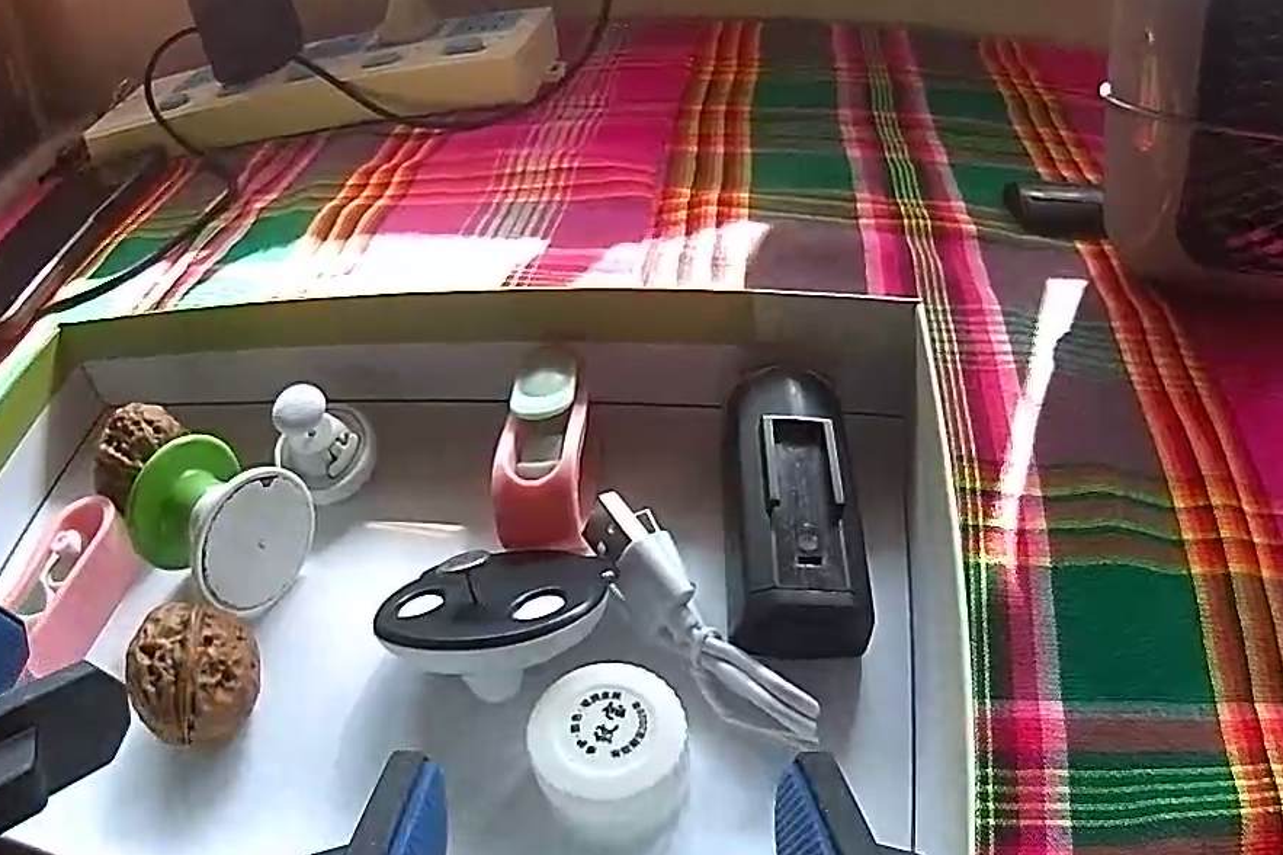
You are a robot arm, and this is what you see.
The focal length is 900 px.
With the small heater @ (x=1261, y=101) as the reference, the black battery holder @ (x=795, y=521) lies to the left in the picture.
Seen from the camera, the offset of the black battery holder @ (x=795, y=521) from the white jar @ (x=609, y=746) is 3.5 cm to the right, 3.8 cm up and 2.2 cm forward.
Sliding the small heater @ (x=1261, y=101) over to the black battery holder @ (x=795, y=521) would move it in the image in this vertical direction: down.
